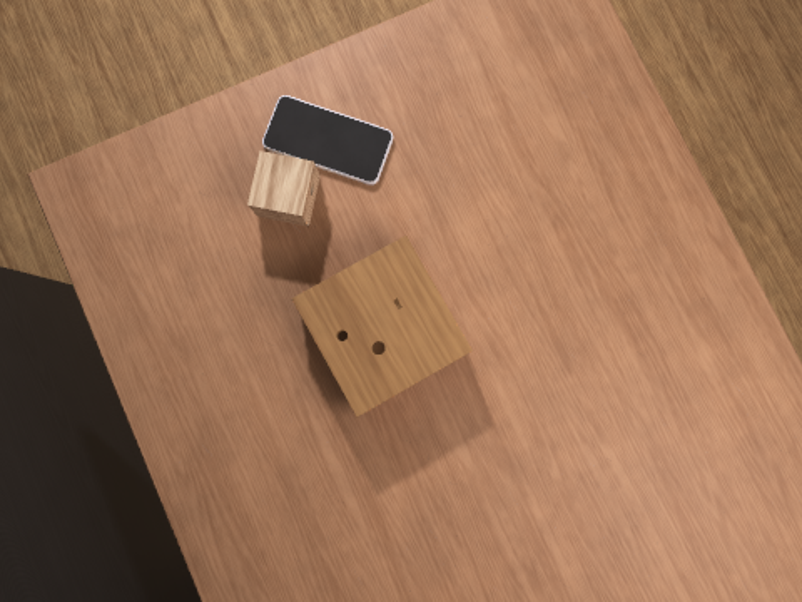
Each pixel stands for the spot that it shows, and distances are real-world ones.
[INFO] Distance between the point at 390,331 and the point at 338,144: 0.243 m
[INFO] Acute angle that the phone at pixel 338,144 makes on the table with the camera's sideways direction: 19°
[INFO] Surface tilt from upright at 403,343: 90°
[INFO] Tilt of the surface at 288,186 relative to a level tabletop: 0°
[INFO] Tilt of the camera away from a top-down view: 7°
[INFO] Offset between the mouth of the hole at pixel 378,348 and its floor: 0.010 m
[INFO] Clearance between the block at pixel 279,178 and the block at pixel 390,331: 0.077 m
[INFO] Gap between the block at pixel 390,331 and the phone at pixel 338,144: 0.083 m
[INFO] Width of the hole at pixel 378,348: 0.015 m
